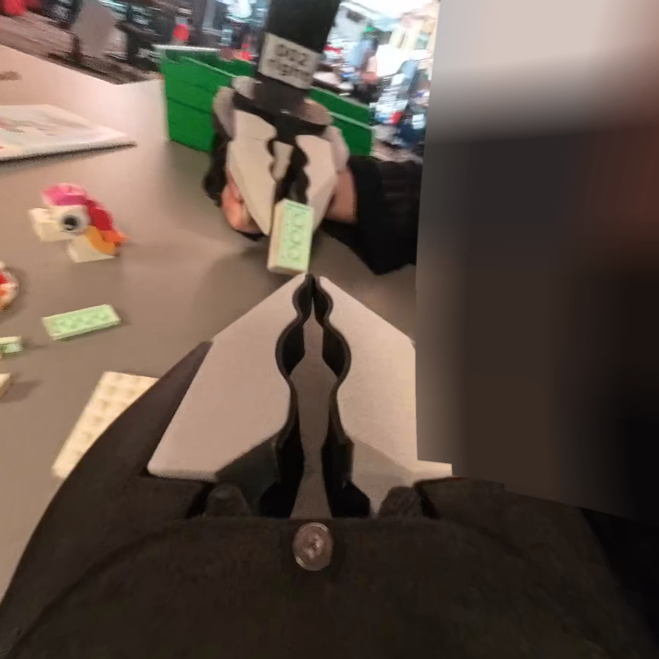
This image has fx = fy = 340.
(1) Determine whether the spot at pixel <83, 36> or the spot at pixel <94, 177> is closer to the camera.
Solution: The spot at pixel <94, 177>
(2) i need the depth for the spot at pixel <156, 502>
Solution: 6.0cm
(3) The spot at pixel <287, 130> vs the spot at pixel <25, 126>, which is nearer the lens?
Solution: The spot at pixel <287, 130>
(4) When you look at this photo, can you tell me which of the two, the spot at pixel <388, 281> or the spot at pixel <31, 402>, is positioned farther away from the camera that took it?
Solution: The spot at pixel <388, 281>
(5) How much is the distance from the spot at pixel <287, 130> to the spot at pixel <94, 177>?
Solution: 21.6cm
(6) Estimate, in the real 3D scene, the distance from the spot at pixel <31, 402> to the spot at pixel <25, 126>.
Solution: 35.7cm
